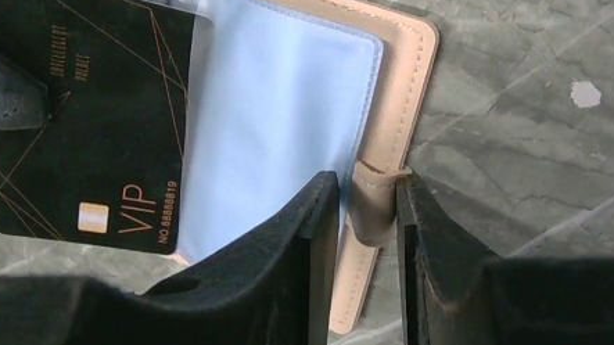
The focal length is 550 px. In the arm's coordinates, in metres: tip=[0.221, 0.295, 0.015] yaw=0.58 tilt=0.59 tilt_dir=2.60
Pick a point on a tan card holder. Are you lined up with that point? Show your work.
Tan card holder: pixel (410, 38)
Where the gripper would land: (377, 179)
Error right in the image ~ 0.007 m
Error up in the image ~ 0.038 m
Image right, in the arm's axes = (cos(yaw), sin(yaw)) = (cos(0.58), sin(0.58)) = (0.836, 0.548)
Image up, in the arm's axes = (-sin(yaw), cos(yaw)) = (-0.548, 0.836)
Move = error right * image right + error up * image up = 0.007 * (0.836, 0.548) + 0.038 * (-0.548, 0.836) = (-0.015, 0.036) m
New position = tip + move = (0.221, 0.295) + (-0.015, 0.036) = (0.206, 0.331) m
Distance to move = sqrt((-0.015)**2 + 0.036**2) = 0.039 m
Lined up (within 0.02 m)? 0.039 >= 0.02, so no
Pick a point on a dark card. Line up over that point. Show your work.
Dark card: pixel (93, 178)
Where the gripper would land: (377, 179)
Error right in the image ~ -0.087 m
Error up in the image ~ -0.007 m
Image right, in the arm's axes = (cos(yaw), sin(yaw)) = (cos(0.58), sin(0.58)) = (0.836, 0.548)
Image up, in the arm's axes = (-sin(yaw), cos(yaw)) = (-0.548, 0.836)
Move = error right * image right + error up * image up = -0.087 * (0.836, 0.548) + (-0.007) * (-0.548, 0.836) = (-0.069, -0.054) m
New position = tip + move = (0.221, 0.295) + (-0.069, -0.054) = (0.152, 0.241) m
Distance to move = sqrt((-0.069)**2 + (-0.054)**2) = 0.088 m
Lined up before moving (within 0.02 m)? 0.088 >= 0.02, so no
